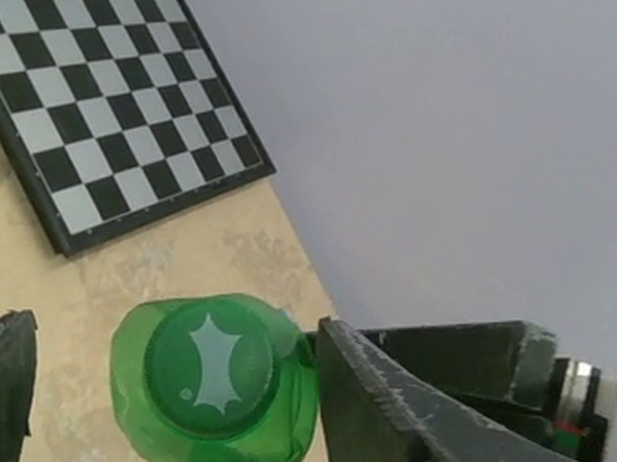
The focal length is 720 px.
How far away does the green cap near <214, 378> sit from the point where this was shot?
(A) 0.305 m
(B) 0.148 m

(B) 0.148 m

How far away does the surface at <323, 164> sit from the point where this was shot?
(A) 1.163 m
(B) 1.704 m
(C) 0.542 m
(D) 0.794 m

(D) 0.794 m

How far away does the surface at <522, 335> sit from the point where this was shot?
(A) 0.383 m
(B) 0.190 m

(B) 0.190 m

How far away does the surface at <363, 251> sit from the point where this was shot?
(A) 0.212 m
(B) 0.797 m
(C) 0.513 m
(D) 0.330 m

(B) 0.797 m

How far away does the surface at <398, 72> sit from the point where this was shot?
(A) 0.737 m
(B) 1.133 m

(A) 0.737 m

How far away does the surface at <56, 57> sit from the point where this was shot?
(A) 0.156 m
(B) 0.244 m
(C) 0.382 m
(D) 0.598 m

(D) 0.598 m

